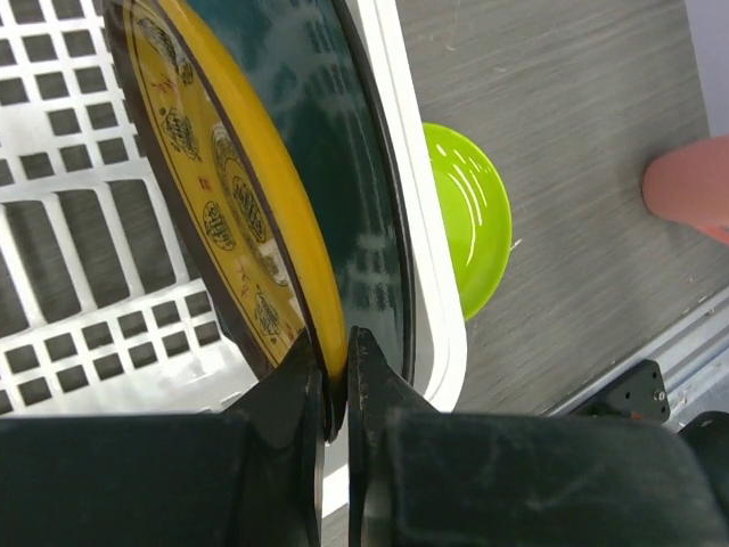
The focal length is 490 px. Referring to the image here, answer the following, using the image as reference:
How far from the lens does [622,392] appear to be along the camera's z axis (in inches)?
18.66

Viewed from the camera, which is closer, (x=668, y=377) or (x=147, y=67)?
(x=147, y=67)

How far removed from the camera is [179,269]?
0.980ft

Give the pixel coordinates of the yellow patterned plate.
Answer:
(236, 171)

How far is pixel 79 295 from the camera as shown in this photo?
0.276 m

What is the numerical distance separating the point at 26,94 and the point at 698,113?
58.3cm

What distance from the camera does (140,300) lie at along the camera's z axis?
0.942ft

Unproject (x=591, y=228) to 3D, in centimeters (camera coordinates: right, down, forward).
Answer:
(20.7, -4.1, 45.7)

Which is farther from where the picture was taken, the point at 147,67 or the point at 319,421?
the point at 147,67

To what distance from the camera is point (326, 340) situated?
11.1 centimetres

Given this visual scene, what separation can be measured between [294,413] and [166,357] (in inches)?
9.66

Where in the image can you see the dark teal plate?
[342,137]

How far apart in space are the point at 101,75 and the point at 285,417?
0.272 m

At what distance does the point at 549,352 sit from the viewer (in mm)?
446

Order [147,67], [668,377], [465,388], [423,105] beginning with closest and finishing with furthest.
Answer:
[147,67], [423,105], [465,388], [668,377]

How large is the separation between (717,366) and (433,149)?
1.392 feet

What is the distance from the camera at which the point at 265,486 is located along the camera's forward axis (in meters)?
0.047

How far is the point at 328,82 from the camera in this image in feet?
0.441

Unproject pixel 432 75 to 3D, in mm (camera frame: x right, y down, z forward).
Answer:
(51, -150, 375)
